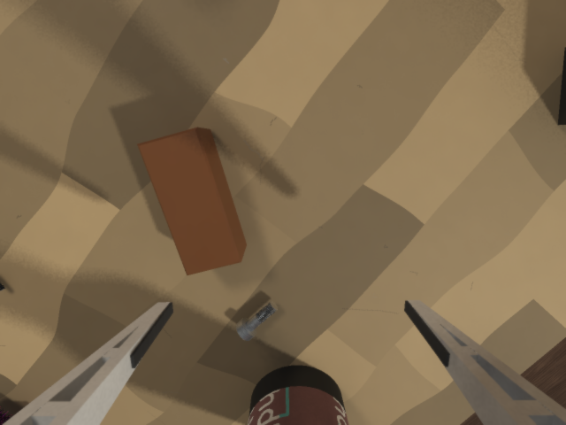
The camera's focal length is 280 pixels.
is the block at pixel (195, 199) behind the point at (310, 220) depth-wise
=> No
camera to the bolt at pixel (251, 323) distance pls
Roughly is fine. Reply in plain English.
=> It's about 15 cm away.
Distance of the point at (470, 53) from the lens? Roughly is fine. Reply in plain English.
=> Its depth is about 13 cm.
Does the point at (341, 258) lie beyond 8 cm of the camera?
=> Yes
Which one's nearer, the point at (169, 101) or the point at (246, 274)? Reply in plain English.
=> The point at (169, 101) sits closer.
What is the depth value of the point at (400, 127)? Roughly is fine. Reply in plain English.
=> About 14 cm.
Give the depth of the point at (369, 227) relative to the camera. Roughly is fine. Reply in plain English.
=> It's roughly 15 cm from the lens.
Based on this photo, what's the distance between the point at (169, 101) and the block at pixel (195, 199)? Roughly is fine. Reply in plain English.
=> 5 cm or so.
